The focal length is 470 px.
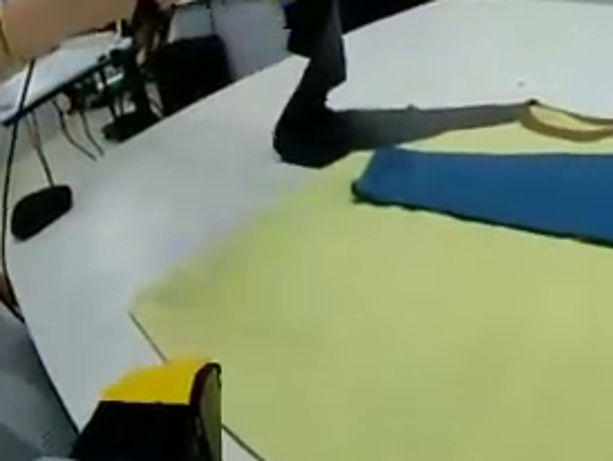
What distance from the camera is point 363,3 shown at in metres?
2.177

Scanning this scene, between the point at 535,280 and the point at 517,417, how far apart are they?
10.0cm

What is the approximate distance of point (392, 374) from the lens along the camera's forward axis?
250mm

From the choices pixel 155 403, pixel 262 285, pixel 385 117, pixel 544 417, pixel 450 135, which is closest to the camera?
pixel 155 403

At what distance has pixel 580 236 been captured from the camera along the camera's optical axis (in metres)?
0.283

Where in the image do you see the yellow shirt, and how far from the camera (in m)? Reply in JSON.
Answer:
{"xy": [479, 359], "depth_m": 0.240}

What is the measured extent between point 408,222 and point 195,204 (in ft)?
0.728

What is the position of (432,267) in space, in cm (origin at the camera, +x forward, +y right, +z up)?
(31.0, 8.4, -2.5)

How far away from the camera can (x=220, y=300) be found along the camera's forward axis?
341mm

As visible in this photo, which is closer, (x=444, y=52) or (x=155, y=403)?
(x=155, y=403)

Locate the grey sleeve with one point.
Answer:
(325, 97)

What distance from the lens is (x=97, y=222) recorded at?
0.497 m

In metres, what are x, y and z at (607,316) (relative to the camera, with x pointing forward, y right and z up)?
(0.228, 0.166, -0.056)

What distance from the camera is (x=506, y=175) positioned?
365mm

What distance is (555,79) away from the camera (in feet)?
1.701

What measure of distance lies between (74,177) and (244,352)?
471mm

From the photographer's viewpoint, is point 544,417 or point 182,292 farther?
point 182,292

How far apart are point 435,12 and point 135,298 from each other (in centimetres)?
93.1

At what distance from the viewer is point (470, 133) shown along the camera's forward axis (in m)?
0.443
